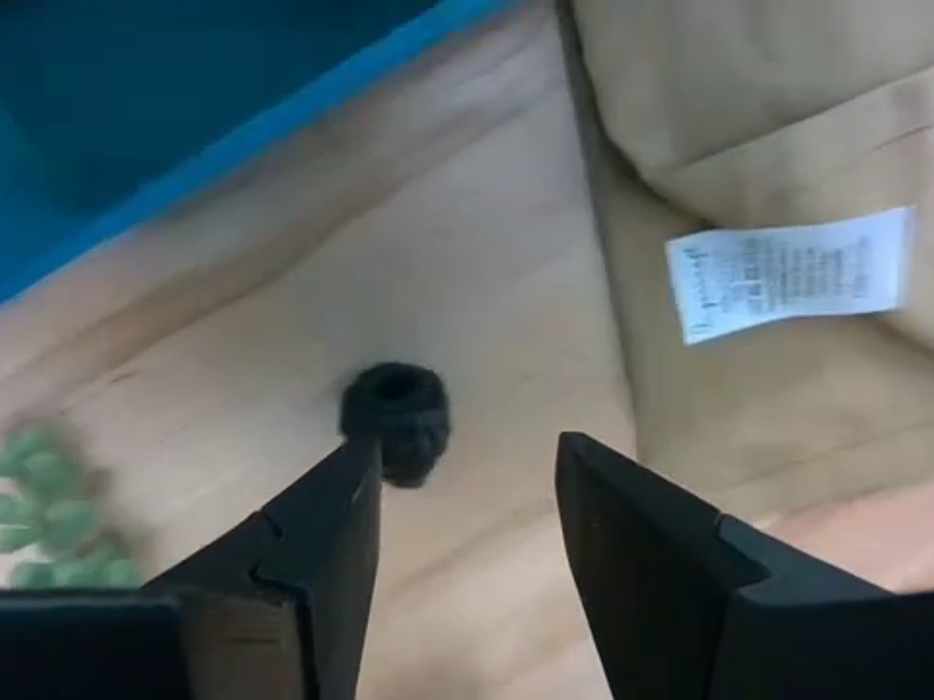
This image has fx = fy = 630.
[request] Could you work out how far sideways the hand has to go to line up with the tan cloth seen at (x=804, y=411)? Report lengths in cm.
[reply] That's 8.5 cm to the right.
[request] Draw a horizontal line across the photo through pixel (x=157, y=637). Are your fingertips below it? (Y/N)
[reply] N.
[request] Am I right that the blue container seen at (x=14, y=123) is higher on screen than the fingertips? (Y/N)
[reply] Y.
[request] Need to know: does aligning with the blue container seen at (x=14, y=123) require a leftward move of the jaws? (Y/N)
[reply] Y.
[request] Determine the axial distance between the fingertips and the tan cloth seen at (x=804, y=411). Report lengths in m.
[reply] Around 0.045 m to go.
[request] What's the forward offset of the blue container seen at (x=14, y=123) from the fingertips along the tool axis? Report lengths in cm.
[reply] 2.4 cm along the approach axis.
